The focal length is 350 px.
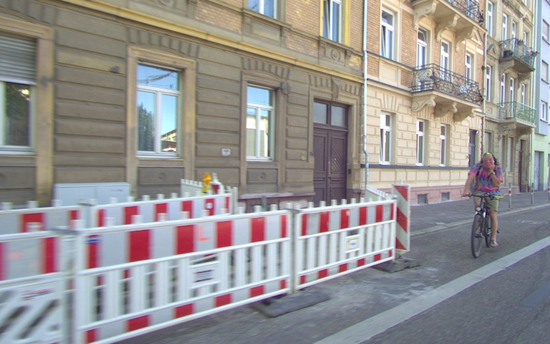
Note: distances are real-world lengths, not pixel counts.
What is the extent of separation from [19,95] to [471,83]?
59.1 feet

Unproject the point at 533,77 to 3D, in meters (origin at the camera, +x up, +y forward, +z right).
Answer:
(6.05, 22.49, 17.20)

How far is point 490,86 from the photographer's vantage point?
18.6 m

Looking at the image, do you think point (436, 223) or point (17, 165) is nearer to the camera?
point (17, 165)

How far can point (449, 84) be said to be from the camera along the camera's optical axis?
1503 centimetres

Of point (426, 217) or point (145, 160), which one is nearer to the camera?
point (145, 160)

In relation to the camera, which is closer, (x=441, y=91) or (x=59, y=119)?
(x=59, y=119)

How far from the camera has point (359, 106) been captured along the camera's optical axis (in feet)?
36.7

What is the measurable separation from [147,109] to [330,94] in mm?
5275

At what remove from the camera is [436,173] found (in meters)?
14.5

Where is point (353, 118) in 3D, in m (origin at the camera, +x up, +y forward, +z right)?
(1.65, 11.13, 2.53)

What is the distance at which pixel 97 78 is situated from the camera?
648 cm

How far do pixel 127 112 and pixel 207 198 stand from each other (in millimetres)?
2993

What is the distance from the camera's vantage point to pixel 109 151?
6672 mm

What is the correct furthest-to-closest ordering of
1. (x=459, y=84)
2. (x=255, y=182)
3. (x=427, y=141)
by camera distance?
(x=459, y=84), (x=427, y=141), (x=255, y=182)

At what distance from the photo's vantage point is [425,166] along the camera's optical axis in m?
13.8

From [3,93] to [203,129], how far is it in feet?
11.5

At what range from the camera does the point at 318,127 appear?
10381mm

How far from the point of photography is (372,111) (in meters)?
11.6

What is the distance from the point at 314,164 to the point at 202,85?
4.14 meters

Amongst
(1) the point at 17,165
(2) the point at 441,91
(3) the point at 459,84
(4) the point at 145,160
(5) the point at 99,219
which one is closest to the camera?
(5) the point at 99,219

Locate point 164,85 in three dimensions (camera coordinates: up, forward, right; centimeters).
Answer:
(189, 803, -252)

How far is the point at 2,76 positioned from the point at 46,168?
155cm
